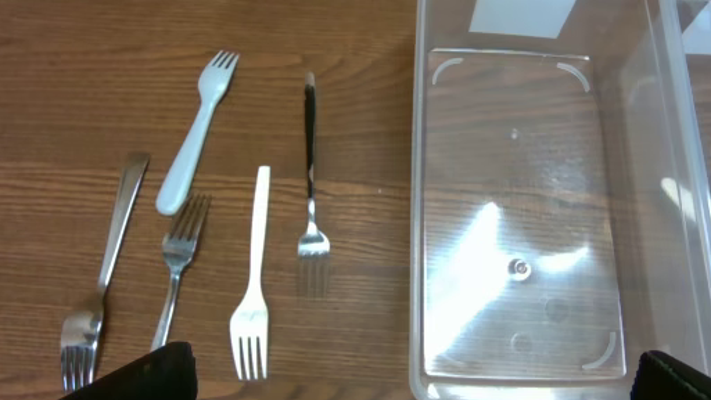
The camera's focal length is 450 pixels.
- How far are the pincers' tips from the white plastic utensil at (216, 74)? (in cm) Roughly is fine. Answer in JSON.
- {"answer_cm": 38}
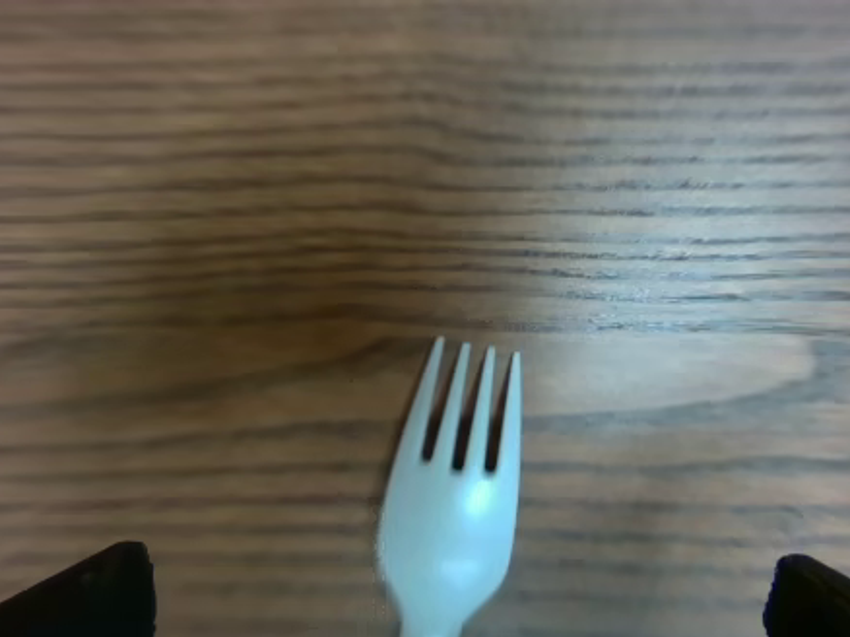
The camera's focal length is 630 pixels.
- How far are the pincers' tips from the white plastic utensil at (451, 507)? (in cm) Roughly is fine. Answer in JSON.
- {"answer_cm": 3}
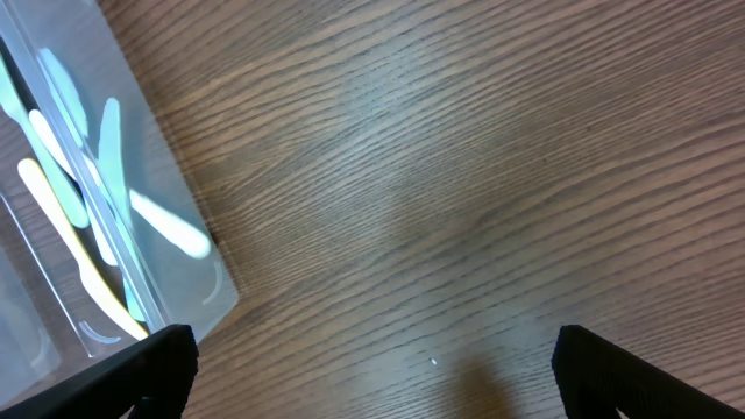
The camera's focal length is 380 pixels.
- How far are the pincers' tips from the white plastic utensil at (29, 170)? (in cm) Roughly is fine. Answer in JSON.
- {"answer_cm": 36}
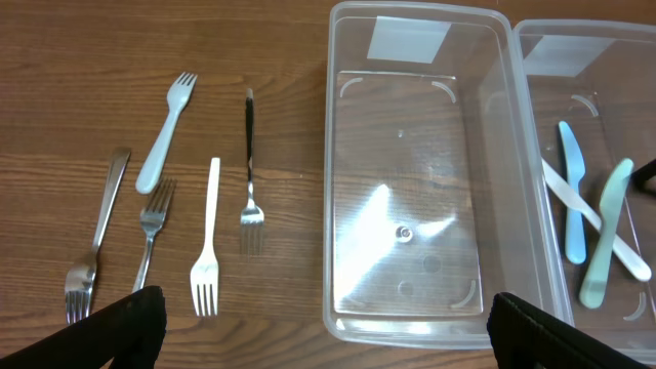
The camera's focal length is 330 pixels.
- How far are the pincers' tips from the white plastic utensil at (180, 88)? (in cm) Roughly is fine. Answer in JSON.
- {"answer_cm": 38}
